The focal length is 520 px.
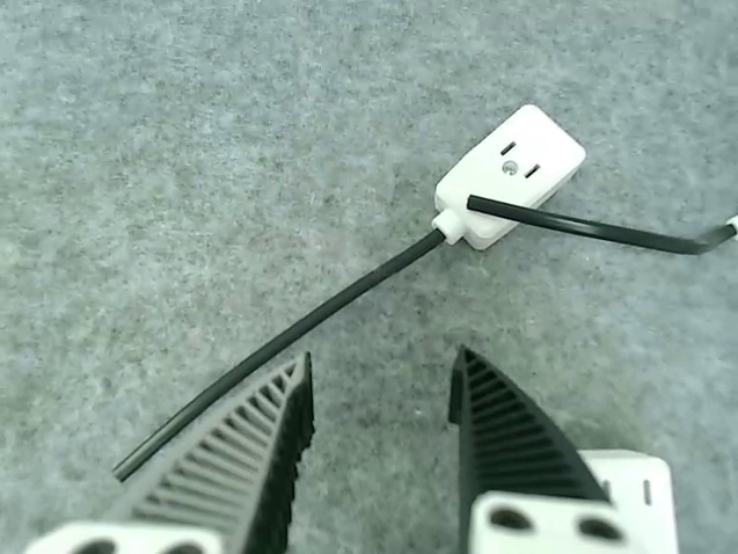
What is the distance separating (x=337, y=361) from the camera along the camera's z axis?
178 mm

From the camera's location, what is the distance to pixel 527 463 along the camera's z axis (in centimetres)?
9.0

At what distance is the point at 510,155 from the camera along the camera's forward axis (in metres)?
0.186

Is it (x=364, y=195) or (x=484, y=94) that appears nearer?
(x=364, y=195)

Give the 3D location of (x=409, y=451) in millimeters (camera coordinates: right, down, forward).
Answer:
(13, 57, 170)

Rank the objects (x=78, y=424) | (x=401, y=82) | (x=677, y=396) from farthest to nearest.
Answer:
(x=401, y=82), (x=677, y=396), (x=78, y=424)

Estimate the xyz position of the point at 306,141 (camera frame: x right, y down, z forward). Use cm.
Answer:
(-2.5, -5.4, 20.8)

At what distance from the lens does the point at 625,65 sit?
23.6cm

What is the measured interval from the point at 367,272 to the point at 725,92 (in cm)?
18.6

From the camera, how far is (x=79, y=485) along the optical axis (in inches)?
6.26

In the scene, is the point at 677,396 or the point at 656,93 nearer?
the point at 677,396

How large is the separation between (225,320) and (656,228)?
0.553 feet

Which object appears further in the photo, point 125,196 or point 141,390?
point 125,196

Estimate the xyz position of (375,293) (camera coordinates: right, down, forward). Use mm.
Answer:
(3, 6, 188)

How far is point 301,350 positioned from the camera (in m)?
0.179

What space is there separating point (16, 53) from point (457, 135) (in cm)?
18.1

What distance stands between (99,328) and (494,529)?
14.9 cm

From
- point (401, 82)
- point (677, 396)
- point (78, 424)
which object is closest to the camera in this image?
point (78, 424)

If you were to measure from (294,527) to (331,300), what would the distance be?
7.3cm

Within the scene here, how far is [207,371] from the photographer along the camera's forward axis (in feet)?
0.571

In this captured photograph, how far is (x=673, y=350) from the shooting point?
191 mm

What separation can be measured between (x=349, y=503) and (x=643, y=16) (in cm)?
25.1

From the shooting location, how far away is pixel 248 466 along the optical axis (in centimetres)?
8.9
